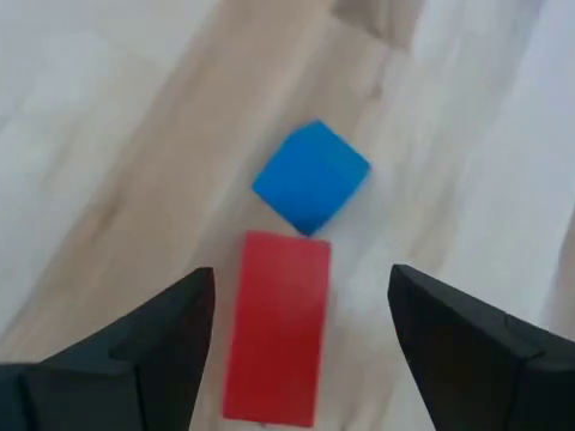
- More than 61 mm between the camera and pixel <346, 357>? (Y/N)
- Y
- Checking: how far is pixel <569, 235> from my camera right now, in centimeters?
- 16.3 cm
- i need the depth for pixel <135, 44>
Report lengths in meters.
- 0.157 m
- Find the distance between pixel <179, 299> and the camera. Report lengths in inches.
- 3.2 in
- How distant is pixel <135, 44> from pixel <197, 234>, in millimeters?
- 84 mm
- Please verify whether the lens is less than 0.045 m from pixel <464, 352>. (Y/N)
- N
